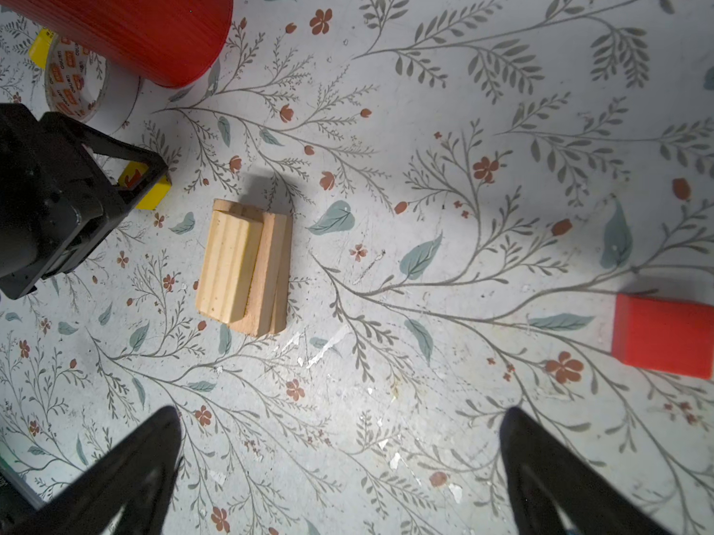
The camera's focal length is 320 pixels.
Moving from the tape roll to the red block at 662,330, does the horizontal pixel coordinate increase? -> Yes
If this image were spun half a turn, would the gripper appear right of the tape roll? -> No
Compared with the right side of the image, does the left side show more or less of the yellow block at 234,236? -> More
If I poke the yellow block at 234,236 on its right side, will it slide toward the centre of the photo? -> No
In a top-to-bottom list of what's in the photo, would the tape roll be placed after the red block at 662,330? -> No
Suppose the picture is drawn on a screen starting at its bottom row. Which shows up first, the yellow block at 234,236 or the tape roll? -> The yellow block
